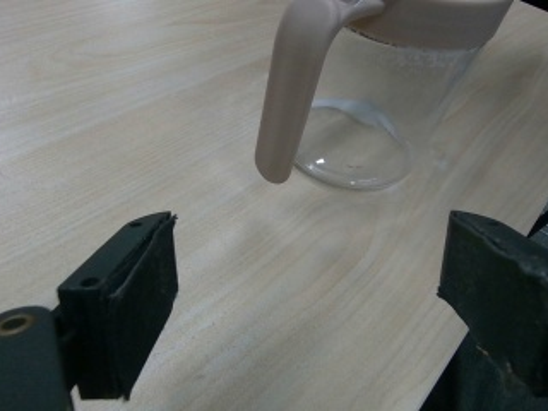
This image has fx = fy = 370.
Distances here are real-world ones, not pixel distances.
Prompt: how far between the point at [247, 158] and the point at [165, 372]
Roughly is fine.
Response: About 107mm

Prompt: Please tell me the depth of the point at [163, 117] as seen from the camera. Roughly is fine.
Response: About 202mm

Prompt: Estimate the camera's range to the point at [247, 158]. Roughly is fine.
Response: About 190mm

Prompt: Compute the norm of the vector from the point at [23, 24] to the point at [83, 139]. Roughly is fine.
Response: About 123mm

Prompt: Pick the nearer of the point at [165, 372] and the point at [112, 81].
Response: The point at [165, 372]

